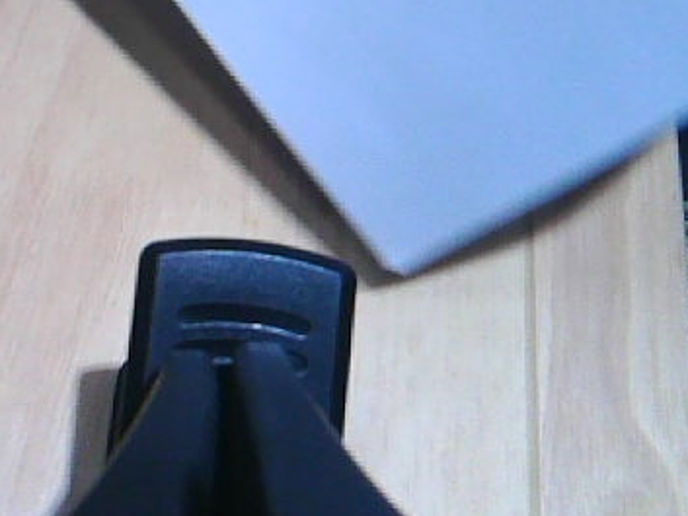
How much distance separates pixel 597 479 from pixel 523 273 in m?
0.049

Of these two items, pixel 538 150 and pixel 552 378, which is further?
pixel 552 378

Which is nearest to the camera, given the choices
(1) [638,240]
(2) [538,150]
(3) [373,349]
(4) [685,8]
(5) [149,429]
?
(5) [149,429]

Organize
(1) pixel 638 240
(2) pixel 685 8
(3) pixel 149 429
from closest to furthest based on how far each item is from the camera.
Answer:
(3) pixel 149 429 < (2) pixel 685 8 < (1) pixel 638 240

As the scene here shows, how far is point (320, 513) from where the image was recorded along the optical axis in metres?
0.082

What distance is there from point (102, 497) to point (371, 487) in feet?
0.077

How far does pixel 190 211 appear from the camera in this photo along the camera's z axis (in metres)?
0.231

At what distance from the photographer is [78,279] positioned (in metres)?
0.219

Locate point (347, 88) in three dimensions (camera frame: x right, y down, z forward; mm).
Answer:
(1, -38, 214)

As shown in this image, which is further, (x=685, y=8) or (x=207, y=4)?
(x=207, y=4)

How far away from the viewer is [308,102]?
0.220 metres

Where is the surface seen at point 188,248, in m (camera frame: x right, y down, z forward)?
(-0.021, -0.001, 0.131)

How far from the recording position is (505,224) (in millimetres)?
250

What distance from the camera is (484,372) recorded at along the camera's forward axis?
234 millimetres

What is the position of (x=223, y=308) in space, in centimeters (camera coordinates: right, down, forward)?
(-1.6, 0.7, 13.0)

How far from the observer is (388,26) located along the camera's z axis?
0.666ft

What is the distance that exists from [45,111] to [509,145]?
0.112m

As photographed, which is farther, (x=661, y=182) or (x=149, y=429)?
(x=661, y=182)

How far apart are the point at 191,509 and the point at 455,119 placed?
0.142 m

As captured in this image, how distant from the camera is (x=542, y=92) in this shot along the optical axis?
0.199m

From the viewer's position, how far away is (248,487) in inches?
3.62

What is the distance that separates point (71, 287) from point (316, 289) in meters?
0.104

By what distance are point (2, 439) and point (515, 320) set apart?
0.399 feet
